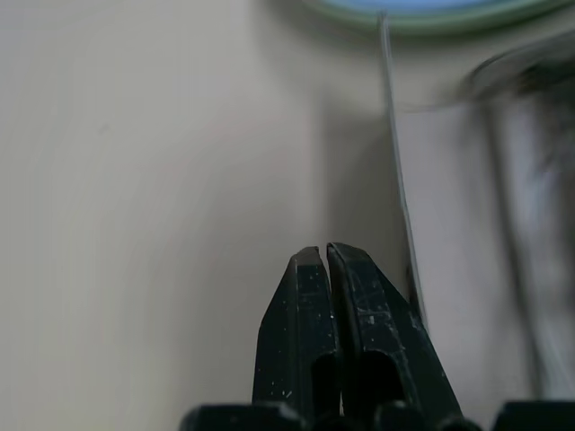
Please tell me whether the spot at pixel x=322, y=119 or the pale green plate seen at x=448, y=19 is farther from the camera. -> the spot at pixel x=322, y=119
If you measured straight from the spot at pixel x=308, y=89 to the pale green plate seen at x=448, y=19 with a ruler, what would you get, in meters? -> 0.06 meters
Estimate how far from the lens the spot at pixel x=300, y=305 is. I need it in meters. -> 0.07 meters
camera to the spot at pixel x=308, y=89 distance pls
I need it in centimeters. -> 16 centimeters
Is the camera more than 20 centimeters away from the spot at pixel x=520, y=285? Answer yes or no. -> no
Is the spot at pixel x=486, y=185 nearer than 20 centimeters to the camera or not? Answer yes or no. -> yes
